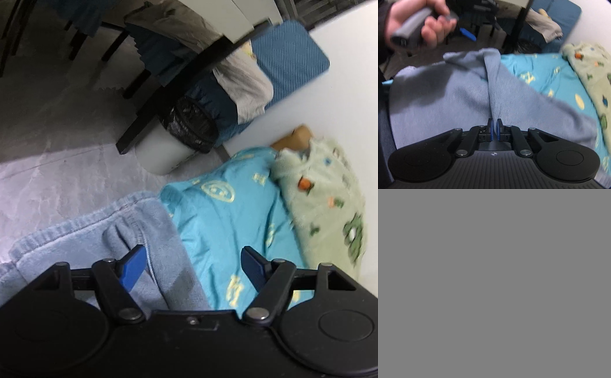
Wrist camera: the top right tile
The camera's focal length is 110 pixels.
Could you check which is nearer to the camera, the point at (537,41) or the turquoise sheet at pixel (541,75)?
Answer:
The turquoise sheet at pixel (541,75).
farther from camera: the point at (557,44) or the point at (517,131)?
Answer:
The point at (557,44).
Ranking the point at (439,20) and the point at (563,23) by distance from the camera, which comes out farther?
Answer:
The point at (563,23).
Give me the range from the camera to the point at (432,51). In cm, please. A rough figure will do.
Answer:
85 cm.
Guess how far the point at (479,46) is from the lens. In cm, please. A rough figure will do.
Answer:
106 cm.
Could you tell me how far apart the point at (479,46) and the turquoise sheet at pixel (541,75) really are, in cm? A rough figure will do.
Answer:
90 cm.
